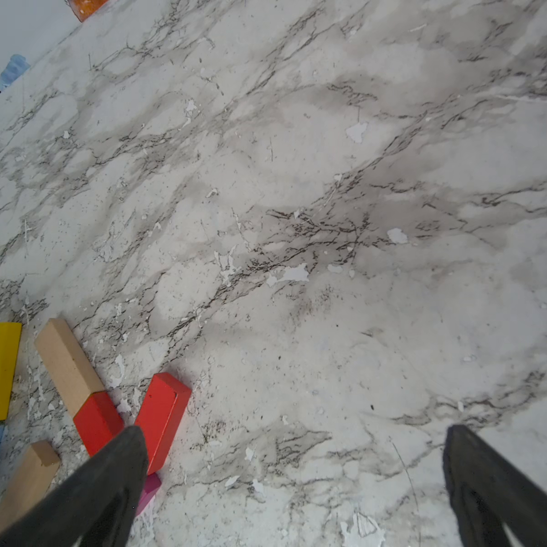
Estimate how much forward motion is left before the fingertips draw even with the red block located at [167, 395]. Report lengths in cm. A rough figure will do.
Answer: 10 centimetres
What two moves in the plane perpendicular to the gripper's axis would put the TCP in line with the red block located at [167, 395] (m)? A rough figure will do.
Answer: Left by 0.09 metres, then down by 0.09 metres
